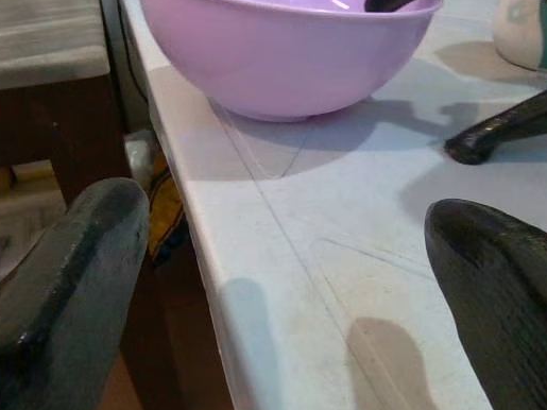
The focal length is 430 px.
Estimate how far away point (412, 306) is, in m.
0.13
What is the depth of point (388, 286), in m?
0.13
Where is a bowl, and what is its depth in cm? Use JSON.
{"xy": [277, 22], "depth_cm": 15.3}
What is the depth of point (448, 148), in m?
0.19
